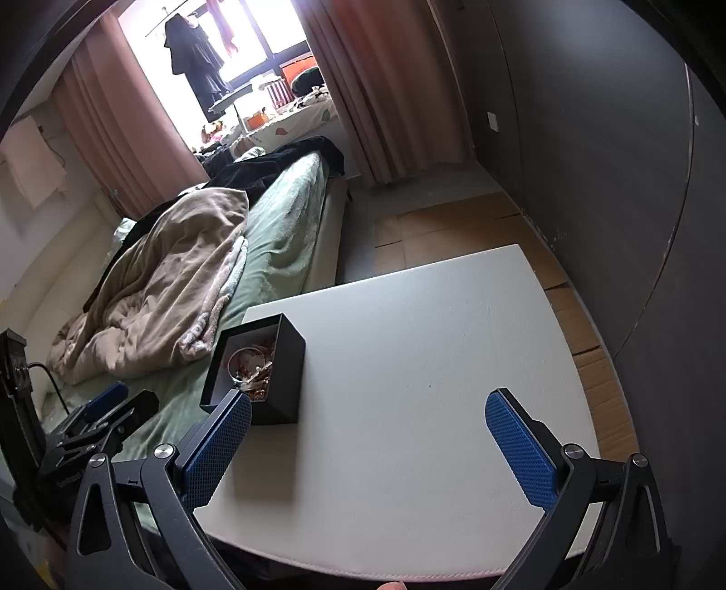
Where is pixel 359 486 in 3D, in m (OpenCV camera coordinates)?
(-0.007, 0.156, 0.217)

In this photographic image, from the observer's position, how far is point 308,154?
42.73 inches

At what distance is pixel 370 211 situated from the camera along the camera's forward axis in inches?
56.63

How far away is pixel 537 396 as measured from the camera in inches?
8.18

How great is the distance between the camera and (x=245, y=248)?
621 mm

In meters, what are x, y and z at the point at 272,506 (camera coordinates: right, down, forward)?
(-0.096, 0.195, 0.221)

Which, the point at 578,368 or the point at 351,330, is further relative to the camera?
the point at 578,368

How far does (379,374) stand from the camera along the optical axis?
0.948 feet

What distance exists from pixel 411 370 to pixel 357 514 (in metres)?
0.152

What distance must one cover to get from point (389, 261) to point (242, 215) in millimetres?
611

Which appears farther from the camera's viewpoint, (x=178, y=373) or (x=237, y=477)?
(x=178, y=373)

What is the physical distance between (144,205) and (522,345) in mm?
2430

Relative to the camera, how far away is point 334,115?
1297 mm

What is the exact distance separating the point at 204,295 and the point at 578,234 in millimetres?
963

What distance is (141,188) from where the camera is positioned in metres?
1.425

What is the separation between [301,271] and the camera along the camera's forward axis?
715 millimetres

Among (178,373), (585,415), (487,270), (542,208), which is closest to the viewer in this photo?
(585,415)

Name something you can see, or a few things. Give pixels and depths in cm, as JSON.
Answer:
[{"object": "box", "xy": [276, 377], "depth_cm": 26.9}]
